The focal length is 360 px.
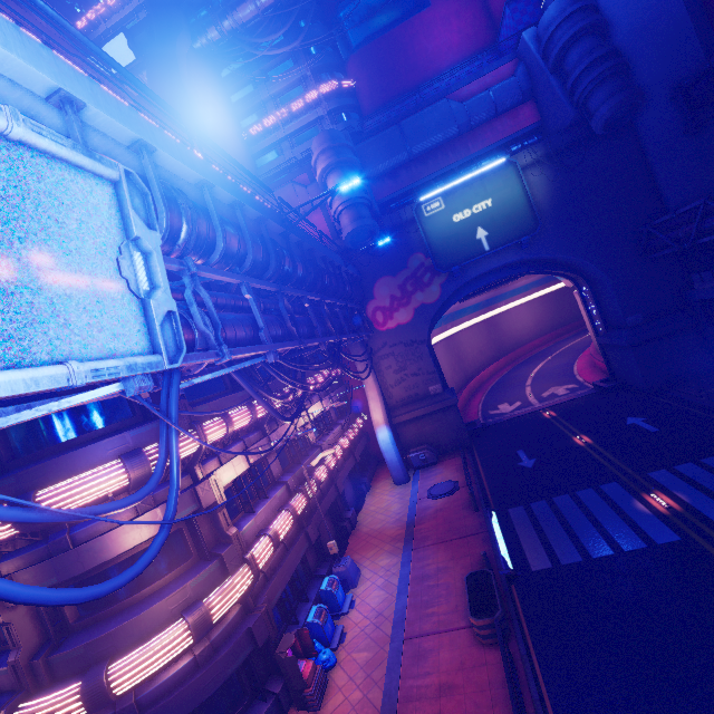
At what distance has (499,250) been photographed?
26.1 meters

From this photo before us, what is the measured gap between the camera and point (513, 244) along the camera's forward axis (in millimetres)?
25844

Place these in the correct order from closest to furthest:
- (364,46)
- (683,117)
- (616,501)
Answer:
1. (616,501)
2. (683,117)
3. (364,46)

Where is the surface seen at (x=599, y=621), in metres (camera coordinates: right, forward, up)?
(7.10, 10.45, -7.76)

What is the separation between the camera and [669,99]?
21641mm

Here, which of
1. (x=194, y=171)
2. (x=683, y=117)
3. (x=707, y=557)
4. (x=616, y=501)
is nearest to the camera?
(x=194, y=171)

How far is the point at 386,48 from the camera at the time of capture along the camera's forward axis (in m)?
36.3

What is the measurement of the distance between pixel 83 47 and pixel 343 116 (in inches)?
1000

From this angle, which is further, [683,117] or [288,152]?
[288,152]

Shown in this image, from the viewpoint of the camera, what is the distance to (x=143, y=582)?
10.2 m

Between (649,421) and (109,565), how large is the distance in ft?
86.6

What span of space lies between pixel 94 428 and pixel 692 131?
33.2m

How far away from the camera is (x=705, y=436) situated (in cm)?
1728

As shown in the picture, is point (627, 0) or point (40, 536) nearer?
point (40, 536)

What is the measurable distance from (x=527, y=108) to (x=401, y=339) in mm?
19563

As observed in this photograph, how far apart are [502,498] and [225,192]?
61.7 feet

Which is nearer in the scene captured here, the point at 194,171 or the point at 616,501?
the point at 194,171

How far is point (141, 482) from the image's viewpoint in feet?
33.2

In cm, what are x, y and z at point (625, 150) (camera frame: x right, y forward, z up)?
(1796, 2389, 1385)

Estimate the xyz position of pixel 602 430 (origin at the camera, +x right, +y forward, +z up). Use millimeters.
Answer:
(15159, 22000, -4503)

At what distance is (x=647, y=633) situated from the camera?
9656 mm

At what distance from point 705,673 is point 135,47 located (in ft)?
179

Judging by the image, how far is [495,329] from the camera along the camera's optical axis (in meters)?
55.0
